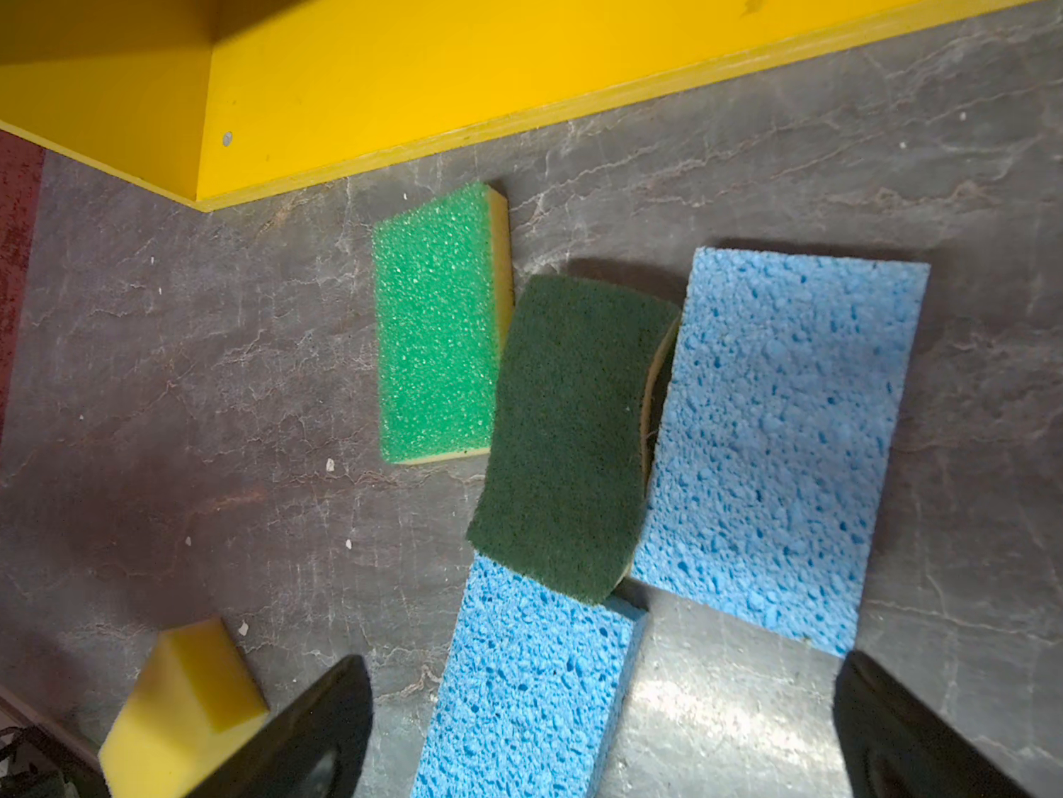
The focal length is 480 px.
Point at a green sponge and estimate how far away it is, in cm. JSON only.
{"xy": [592, 334], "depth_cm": 18.4}
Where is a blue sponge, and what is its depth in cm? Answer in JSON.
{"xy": [795, 329], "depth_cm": 16.3}
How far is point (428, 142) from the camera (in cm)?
25.0
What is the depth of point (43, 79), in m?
0.26
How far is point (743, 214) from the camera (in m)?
0.19
